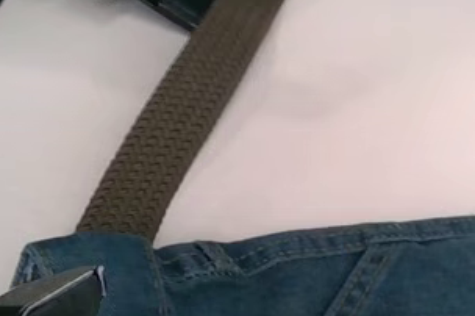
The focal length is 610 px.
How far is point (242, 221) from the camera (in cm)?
26.9
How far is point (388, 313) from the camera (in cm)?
24.3
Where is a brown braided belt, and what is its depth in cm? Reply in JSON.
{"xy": [142, 177], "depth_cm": 24.5}
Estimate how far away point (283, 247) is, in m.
0.25
